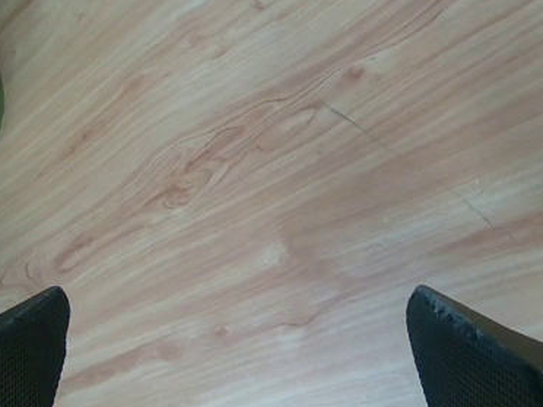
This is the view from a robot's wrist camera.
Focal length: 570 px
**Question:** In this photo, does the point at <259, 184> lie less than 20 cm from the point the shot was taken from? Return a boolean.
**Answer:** false

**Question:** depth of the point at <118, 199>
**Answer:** 42 cm

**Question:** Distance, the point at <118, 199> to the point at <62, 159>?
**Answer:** 7 cm

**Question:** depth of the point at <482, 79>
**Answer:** 29 cm

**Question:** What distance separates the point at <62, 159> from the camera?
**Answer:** 46 cm

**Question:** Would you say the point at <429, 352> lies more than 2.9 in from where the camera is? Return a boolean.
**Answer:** true

